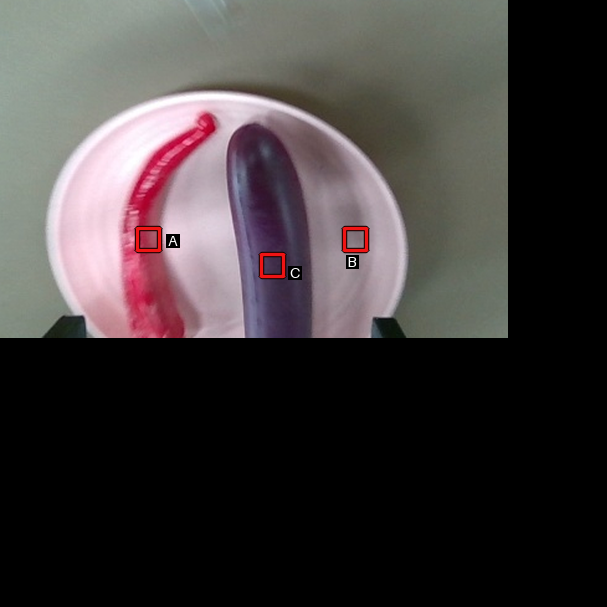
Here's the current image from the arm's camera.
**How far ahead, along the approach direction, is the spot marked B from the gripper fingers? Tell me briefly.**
Close to 107mm.

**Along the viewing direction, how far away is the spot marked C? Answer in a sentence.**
It's roughly 244mm from the lens.

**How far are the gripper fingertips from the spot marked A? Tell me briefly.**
Something like 122mm.

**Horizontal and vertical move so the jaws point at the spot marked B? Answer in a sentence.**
Go 63mm right and 0mm up.

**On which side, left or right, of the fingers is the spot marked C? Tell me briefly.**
Should be right.

